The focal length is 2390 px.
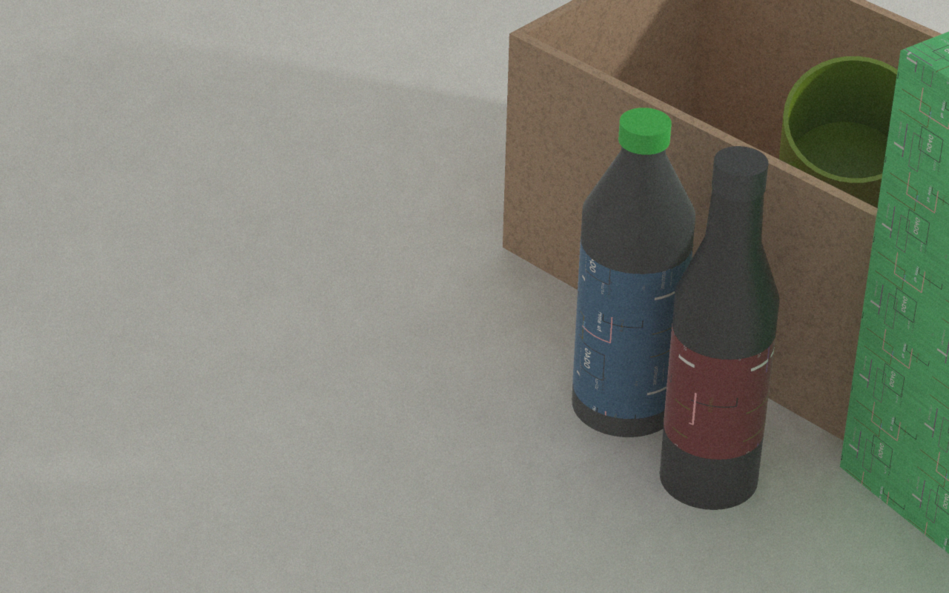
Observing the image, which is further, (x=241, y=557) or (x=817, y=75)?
(x=817, y=75)

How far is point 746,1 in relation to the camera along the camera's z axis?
5.407 feet

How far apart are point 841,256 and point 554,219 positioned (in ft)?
0.789

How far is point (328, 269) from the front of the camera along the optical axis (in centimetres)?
161.7

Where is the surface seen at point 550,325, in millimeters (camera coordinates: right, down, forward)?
(50, 19, 1572)

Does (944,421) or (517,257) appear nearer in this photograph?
(944,421)

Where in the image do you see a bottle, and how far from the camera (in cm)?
(722, 346), 135.6 cm

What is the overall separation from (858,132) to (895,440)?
0.245 m

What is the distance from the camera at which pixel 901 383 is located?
1.383 metres

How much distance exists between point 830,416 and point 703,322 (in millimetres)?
171

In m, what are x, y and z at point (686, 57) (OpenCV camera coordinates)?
(0.151, -0.170, 1.696)

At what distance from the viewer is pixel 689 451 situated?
140.9cm

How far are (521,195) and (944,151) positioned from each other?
15.30 inches

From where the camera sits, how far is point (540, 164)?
61.98 inches

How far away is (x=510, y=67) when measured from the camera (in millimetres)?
1553

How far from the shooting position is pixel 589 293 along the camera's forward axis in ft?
4.705

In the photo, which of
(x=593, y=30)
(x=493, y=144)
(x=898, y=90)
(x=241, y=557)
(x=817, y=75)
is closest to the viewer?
(x=898, y=90)

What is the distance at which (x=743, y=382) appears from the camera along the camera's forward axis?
1.373m
